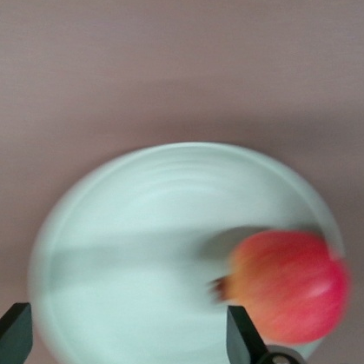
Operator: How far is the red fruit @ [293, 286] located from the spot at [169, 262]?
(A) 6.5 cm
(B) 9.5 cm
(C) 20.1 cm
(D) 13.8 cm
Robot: B
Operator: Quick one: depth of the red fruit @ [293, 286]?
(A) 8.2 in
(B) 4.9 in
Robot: A
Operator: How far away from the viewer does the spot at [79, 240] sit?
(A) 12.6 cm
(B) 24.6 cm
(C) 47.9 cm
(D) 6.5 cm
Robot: B
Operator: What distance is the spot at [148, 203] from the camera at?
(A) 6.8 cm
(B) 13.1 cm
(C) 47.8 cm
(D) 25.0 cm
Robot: D
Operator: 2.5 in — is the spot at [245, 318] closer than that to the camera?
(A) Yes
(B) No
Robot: B
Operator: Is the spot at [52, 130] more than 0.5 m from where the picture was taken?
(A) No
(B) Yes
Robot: A
